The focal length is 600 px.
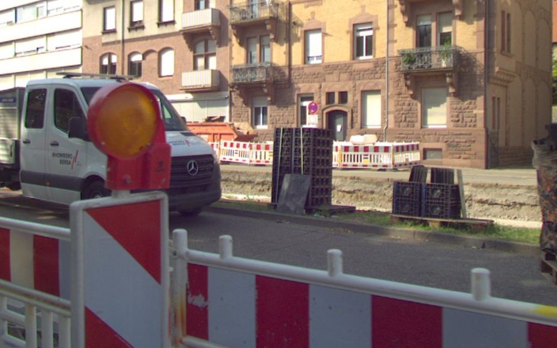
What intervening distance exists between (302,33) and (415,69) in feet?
22.3

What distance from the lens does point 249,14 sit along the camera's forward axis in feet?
114

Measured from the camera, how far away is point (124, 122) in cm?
868

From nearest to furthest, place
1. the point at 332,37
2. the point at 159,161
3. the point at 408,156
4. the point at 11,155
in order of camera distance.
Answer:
the point at 159,161
the point at 11,155
the point at 408,156
the point at 332,37

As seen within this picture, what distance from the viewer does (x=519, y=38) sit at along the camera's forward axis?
104ft

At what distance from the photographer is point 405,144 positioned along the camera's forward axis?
27.0 m

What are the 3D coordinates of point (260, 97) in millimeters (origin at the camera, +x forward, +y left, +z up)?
(34303, 1040, 4249)

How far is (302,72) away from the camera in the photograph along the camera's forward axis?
32.5 m

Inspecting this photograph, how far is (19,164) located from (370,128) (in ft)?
75.0

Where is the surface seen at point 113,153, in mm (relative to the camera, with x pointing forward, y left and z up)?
(8244, 2301, 280)

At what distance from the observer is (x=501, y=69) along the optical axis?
27.2 meters

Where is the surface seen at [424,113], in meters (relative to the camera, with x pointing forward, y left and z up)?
(28.85, -6.75, 2.75)

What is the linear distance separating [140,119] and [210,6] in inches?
1077

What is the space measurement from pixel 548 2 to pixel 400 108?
14339mm

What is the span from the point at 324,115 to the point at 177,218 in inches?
902

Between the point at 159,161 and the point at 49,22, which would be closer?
the point at 159,161

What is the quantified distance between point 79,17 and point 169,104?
37503 millimetres

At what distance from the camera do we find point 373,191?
1729 cm

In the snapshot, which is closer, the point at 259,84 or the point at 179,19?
the point at 259,84

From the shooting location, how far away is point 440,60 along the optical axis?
28.0 meters

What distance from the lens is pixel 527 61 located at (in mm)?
32806

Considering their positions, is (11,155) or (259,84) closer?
(11,155)

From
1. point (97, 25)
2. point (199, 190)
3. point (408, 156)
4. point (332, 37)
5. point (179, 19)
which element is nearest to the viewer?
point (199, 190)
